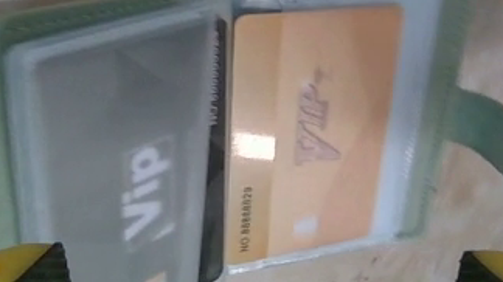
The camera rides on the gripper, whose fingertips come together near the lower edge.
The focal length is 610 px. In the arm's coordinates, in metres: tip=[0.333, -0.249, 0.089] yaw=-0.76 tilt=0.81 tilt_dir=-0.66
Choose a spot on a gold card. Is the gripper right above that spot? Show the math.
Gold card: at (315, 72)
Spot straight below the gripper: (44, 127)
Error right in the picture ≈ 0.078 m
Error up in the picture ≈ -0.006 m (measured in the arm's xy plane; from this camera angle, the point appears above the landing spot)
Picture right, in the arm's axes = (cos(yaw), sin(yaw)) = (cos(-0.76), sin(-0.76)) = (0.725, -0.689)
Picture up, in the arm's axes = (-sin(yaw), cos(yaw)) = (0.689, 0.725)
Move = error right × picture right + error up × picture up = 0.078 × (0.725, -0.689) + (-0.006) × (0.689, 0.725) = (0.052, -0.058) m
Target = tip + move = (0.333, -0.249) + (0.052, -0.058) = (0.385, -0.307) m
Distance to move = √(0.052² + (-0.058)²) = 0.078 m
Lined up (within 0.02 m)? 0.078 ≥ 0.02, so no
